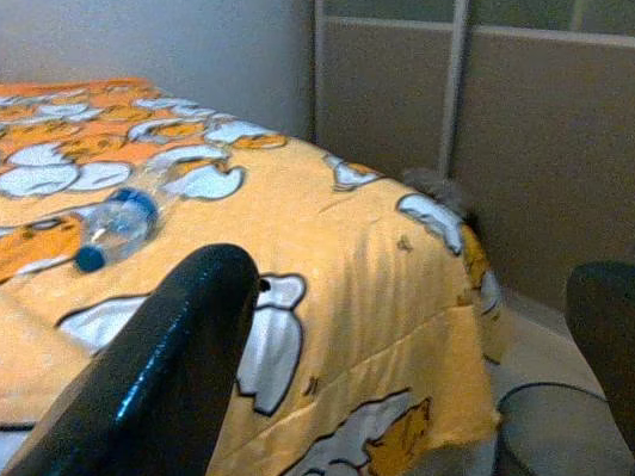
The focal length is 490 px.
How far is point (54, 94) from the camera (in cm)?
127.3
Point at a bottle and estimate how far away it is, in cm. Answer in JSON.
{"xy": [117, 228], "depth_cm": 53.8}
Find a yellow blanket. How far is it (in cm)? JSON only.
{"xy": [361, 374], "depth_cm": 59.0}
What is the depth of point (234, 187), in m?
0.71
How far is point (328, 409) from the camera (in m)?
0.55
